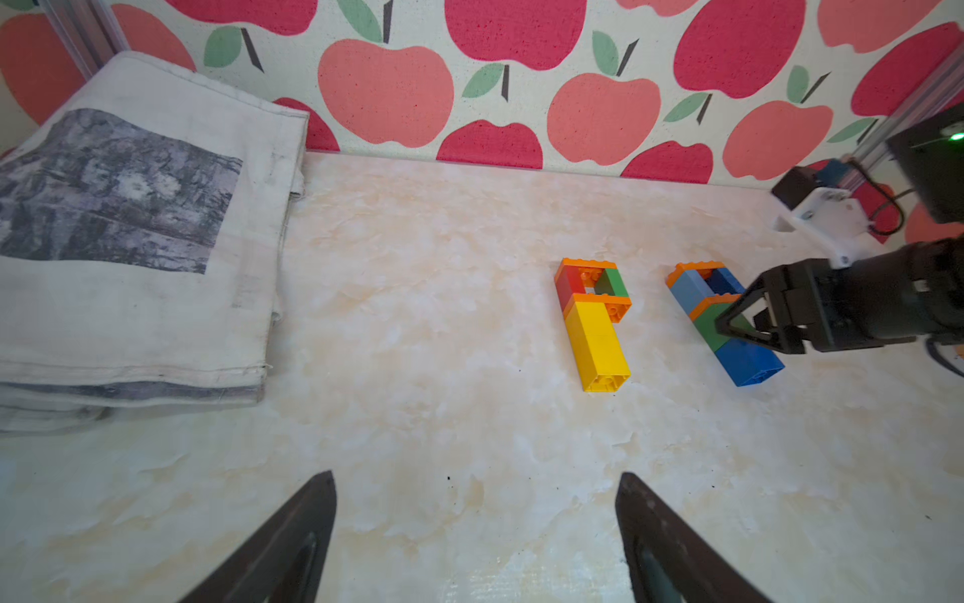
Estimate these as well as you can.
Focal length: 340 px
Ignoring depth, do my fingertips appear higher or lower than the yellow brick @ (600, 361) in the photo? The fingertips are lower in the photo.
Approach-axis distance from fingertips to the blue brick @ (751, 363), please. The fingertips would draw level with the blue brick @ (751, 363) after a forward move of 20.3 centimetres.
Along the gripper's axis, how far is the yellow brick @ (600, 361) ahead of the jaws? The remaining forward travel before the fingers are even with the yellow brick @ (600, 361) is 18.2 centimetres.
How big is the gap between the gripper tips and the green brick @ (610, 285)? The separation between the fingertips and the green brick @ (610, 285) measures 31.6 centimetres.
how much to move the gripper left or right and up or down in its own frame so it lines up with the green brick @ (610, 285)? In the end effector's frame, pointing the fingers straight at the green brick @ (610, 285) calls for a shift of 14.8 centimetres to the right and 6.9 centimetres down.
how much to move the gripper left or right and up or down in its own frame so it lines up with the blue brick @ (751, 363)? The in-plane displacement from the gripper axis to the blue brick @ (751, 363) amounts to 27.0 centimetres to the right and 11.6 centimetres down.
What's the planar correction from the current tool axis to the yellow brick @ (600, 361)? The in-plane displacement from the gripper axis to the yellow brick @ (600, 361) amounts to 11.2 centimetres to the right and 9.7 centimetres down.
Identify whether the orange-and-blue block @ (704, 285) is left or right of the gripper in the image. For alignment with the orange-and-blue block @ (704, 285), the direction of travel is right.
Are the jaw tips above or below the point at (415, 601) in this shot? In the shot, the jaw tips are above the point at (415, 601).
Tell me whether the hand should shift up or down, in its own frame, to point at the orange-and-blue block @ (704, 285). To aim directly at the orange-and-blue block @ (704, 285), the end effector must shift, in its own frame, down.
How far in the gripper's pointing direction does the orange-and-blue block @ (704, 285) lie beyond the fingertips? Depth-wise, along the approach, the orange-and-blue block @ (704, 285) lies in front of the fingers by 28.8 centimetres.
